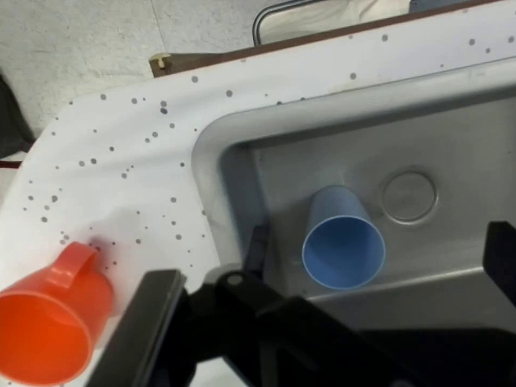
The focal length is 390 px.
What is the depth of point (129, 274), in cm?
23.4
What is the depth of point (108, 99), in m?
0.198
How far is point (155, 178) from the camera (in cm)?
21.3
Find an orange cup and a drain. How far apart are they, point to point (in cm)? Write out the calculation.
Orange cup: at (38, 321), depth ≈ 22.6 cm
Drain: at (409, 194), depth ≈ 27.5 cm
Offset in the image plane ≈ 23.6 cm
Depth offset = 27.5 − 22.6 = 4.9 cm
Straight-line distance = √(offset in the image plane² + depth offset²) = √(23.6² + 4.9²) = 24.1 cm
